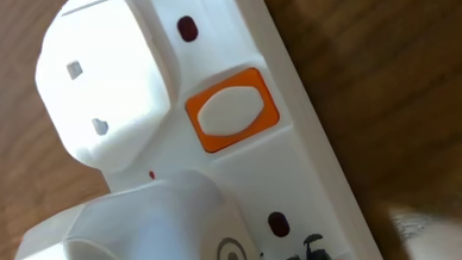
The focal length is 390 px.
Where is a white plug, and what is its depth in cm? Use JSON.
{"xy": [100, 70], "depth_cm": 10.6}
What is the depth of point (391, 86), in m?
0.10
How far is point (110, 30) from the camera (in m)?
0.10
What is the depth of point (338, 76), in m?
0.11
